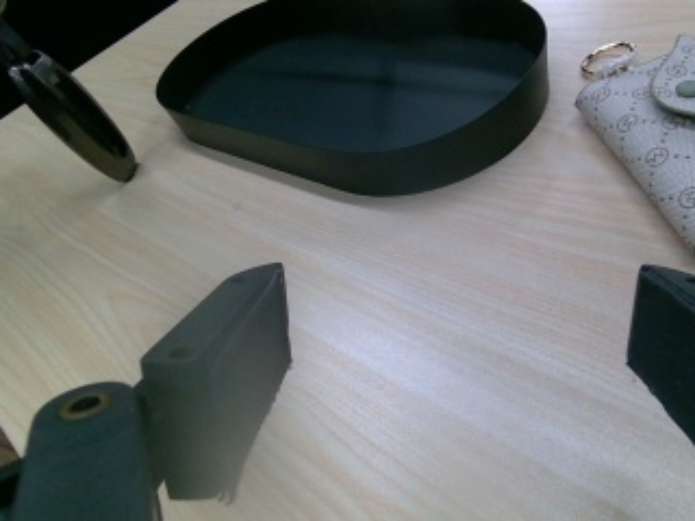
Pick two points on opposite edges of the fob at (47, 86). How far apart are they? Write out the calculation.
Actual size ≈ 3.0 cm
Endpoints: (27, 105), (65, 70)
Size in pixels = √((65 − 27)² + (105 − 70)²) = 52 px
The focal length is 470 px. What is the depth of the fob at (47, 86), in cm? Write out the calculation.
Distance from the camera = focal length × actual size / size in pixels = 470 × 3.0 / 52 = 27.1 cm
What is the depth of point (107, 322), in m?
0.240
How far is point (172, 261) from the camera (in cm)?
25.7
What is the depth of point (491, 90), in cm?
27.2
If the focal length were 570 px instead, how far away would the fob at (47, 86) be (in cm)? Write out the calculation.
Distance from the camera = focal length × actual size / size in pixels = 570 × 3.0 / 52 = 32.9 cm
